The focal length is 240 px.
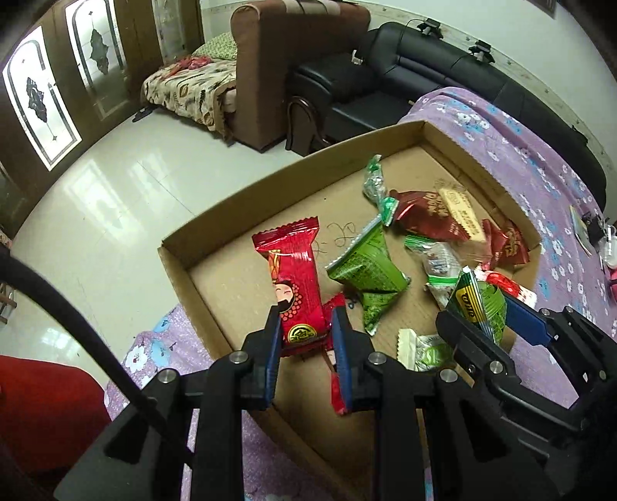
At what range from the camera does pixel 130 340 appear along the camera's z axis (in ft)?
2.64

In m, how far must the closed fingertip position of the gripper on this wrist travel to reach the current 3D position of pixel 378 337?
0.05

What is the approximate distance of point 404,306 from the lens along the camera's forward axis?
15.6cm

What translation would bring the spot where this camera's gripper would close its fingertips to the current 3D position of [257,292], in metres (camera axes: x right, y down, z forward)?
(-0.032, -0.009, 0.024)

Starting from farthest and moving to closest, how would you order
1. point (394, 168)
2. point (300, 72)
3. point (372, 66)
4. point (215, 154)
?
point (215, 154), point (372, 66), point (300, 72), point (394, 168)

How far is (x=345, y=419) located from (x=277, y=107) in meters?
1.37

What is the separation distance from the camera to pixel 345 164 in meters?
0.20

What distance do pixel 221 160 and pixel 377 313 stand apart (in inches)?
57.18

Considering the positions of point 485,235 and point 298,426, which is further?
point 485,235

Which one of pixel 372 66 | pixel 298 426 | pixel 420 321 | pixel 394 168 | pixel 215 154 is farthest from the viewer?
pixel 215 154

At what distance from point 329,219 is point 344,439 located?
0.16 metres

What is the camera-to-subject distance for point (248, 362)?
0.247 feet

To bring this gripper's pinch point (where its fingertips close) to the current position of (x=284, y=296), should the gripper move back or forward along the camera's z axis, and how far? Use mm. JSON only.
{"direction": "back", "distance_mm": 22}

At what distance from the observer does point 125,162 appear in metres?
1.35

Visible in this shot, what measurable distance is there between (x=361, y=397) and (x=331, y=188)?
17.0 centimetres

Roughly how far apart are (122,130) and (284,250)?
262.6cm

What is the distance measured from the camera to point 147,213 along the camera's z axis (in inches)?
44.42

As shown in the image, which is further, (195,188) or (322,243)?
(195,188)

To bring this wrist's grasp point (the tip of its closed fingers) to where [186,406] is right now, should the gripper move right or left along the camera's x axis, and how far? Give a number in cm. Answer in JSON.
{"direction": "left", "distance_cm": 4.1}

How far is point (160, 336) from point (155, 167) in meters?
1.63

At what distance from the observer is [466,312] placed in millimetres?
101

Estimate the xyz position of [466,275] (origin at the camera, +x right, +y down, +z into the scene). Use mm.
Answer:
(80, 11, 99)

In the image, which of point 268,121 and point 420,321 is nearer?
point 420,321

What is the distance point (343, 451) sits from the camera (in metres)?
0.11

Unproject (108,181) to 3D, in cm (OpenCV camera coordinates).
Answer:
(-150.4, -55.3, 126.6)

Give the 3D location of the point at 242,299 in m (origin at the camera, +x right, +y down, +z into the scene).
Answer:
(-0.042, 0.030, 0.151)

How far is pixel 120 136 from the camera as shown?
5.018ft
